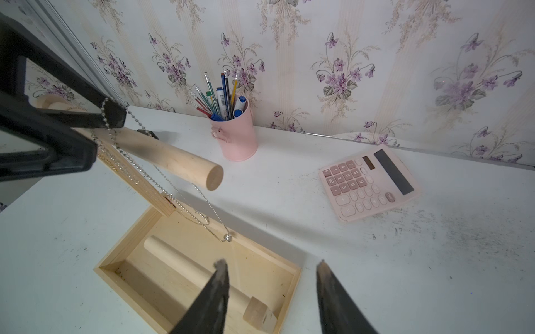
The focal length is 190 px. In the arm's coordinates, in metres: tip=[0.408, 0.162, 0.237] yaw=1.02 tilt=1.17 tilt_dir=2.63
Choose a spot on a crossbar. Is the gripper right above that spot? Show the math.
Crossbar: at (173, 162)
Spot straight below the gripper: (286, 312)
Offset right in the picture ≈ -0.067 m
Offset up in the picture ≈ 0.062 m
Picture right, in the arm's axes = (cos(yaw), sin(yaw)) = (cos(1.02), sin(1.02)) = (0.523, 0.852)
Picture up, in the arm's axes = (-sin(yaw), cos(yaw)) = (-0.852, 0.523)
Move = offset right · picture right + offset up · picture up = -0.067 · (0.523, 0.852) + 0.062 · (-0.852, 0.523) = (-0.088, -0.025) m
Target = tip + move = (0.408, 0.162) + (-0.088, -0.025) = (0.320, 0.137) m
Length of the move = √((-0.088)² + (-0.025)²) = 0.091 m
Lined up (within 0.02 m)? 0.091 ≥ 0.02, so no
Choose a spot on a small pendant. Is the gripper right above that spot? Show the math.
Small pendant: at (228, 238)
Spot straight below the gripper: (286, 312)
Offset right in the picture ≈ -0.101 m
Offset up in the picture ≈ 0.103 m
Picture right, in the arm's axes = (cos(yaw), sin(yaw)) = (cos(1.02), sin(1.02)) = (0.523, 0.852)
Picture up, in the arm's axes = (-sin(yaw), cos(yaw)) = (-0.852, 0.523)
Move = offset right · picture right + offset up · picture up = -0.101 · (0.523, 0.852) + 0.103 · (-0.852, 0.523) = (-0.141, -0.032) m
Target = tip + move = (0.408, 0.162) + (-0.141, -0.032) = (0.267, 0.130) m
Length of the move = √((-0.141)² + (-0.032)²) = 0.145 m
Lined up (within 0.02 m)? 0.145 ≥ 0.02, so no
